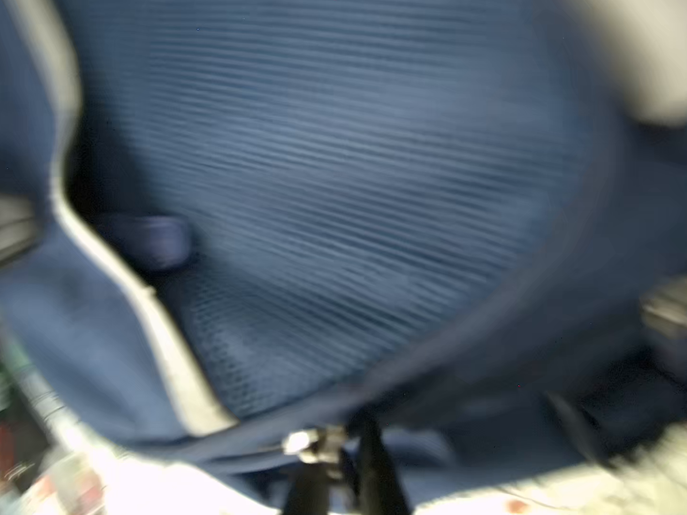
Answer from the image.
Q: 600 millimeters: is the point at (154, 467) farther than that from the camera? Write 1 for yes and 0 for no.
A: 0
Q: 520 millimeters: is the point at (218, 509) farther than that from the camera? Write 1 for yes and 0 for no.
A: 0
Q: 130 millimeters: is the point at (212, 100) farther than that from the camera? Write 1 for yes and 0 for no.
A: 0
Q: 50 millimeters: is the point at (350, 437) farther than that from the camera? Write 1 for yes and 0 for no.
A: 1
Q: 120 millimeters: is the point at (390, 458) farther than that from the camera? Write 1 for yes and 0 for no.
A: 0
